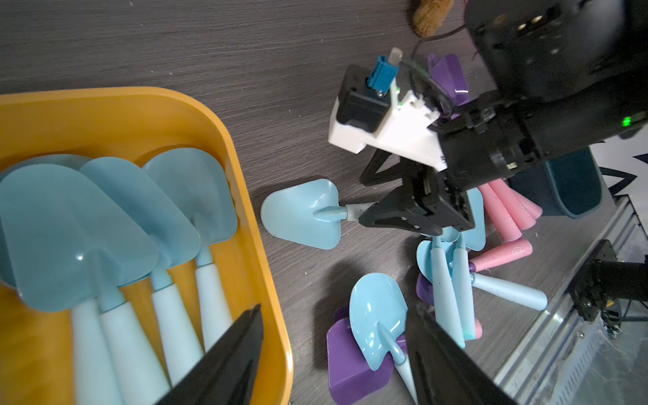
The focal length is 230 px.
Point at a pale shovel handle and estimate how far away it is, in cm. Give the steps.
Pixel: (217, 321)
Edge pixels: (200, 308), (227, 305)
Span in pixels = sqrt((227 - 200)^2 + (308 - 305)^2) = 27 px
Real span: about 2.0 cm
Depth = focal length * real span / span in pixels = 230 * 2.0 / 27 = 17.0 cm
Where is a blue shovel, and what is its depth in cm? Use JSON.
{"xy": [376, 304], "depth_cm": 23.8}
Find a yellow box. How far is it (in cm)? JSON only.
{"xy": [127, 123], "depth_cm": 16.8}
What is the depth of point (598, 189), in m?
0.42
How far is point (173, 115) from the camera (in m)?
0.17
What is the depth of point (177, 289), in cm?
17.9
